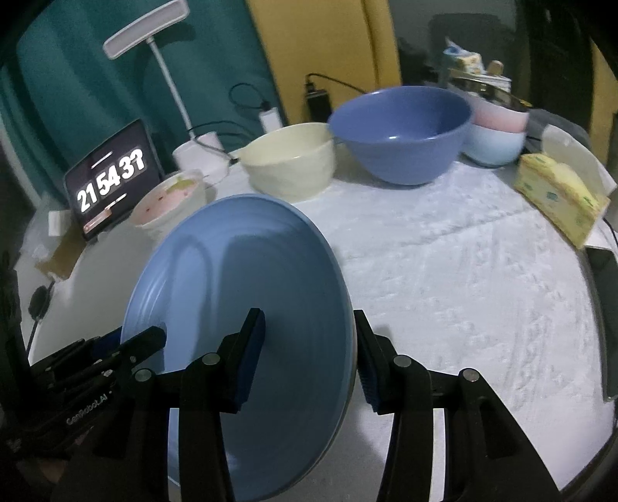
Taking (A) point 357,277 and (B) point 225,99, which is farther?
(B) point 225,99

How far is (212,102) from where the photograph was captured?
14.28 inches

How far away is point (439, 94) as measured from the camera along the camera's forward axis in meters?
0.213

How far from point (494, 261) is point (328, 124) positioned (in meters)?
0.220

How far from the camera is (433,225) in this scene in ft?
0.676

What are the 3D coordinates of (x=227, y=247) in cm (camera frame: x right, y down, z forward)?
(-5.8, -0.4, 17.1)

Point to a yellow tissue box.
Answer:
[559,197]

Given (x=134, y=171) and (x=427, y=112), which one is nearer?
(x=427, y=112)

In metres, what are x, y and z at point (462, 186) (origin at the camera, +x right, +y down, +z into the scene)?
(0.186, -0.079, 0.232)

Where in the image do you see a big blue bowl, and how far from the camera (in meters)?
(401, 131), 0.281 meters

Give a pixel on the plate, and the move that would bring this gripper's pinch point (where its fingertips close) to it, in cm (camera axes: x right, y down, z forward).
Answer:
[240, 263], offset (-4.7, -2.9, 3.4)

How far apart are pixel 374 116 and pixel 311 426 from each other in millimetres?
331

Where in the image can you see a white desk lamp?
(146, 27)

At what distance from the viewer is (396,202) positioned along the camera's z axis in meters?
0.240

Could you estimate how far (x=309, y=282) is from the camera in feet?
0.420

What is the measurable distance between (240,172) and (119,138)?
0.295 m

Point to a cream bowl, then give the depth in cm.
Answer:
[293, 162], 22.4 cm

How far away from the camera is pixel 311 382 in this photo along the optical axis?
10.2 cm

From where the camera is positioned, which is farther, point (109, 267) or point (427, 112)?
point (109, 267)

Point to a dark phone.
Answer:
[606,309]

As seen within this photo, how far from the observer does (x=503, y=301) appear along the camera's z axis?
0.450 ft

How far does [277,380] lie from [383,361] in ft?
0.201

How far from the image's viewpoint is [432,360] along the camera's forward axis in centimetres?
13.2
